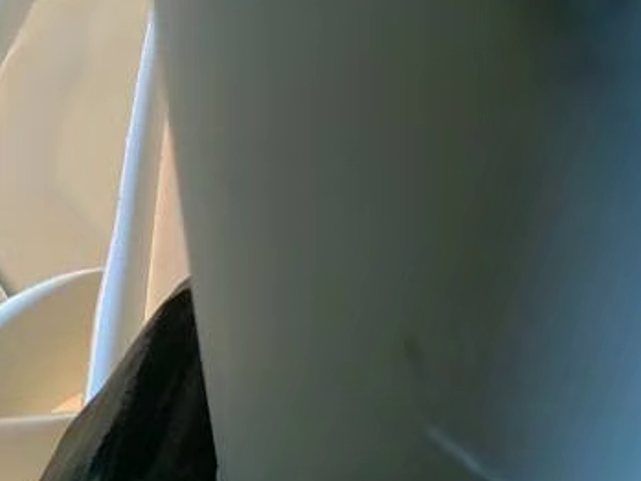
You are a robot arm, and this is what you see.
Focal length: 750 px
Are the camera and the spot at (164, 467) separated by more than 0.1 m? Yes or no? No.
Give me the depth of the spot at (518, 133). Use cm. Approximately 4.8 cm.
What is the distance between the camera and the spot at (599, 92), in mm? Approximately 45 mm.
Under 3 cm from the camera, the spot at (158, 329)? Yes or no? No.
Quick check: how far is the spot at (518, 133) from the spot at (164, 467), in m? Approximately 0.038 m.
